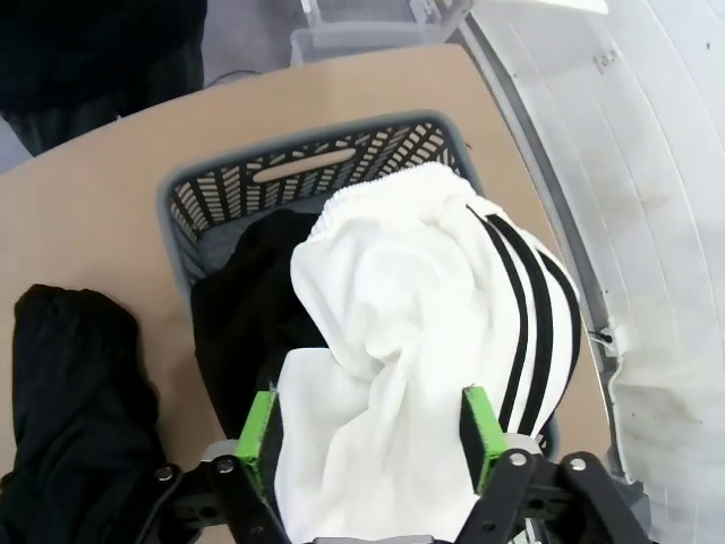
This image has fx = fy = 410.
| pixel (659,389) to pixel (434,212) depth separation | 104.8 cm |
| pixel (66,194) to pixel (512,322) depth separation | 14.5 cm |
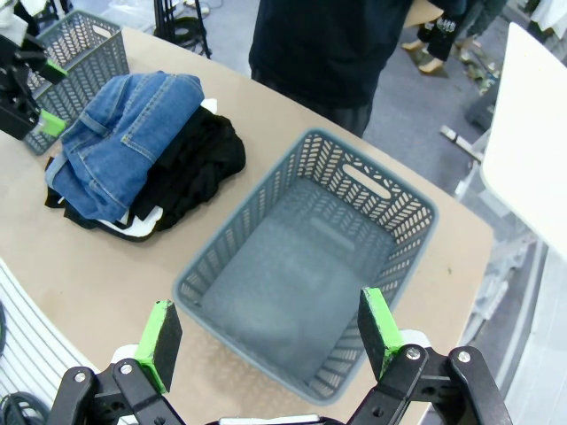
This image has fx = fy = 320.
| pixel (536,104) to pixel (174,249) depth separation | 30.8 cm |
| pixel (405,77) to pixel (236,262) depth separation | 149.5 cm |
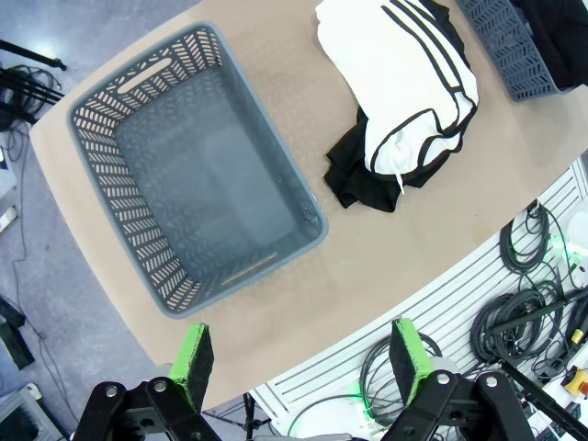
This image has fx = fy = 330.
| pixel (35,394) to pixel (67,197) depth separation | 82.7 cm |
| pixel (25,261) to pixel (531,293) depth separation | 63.6 cm |
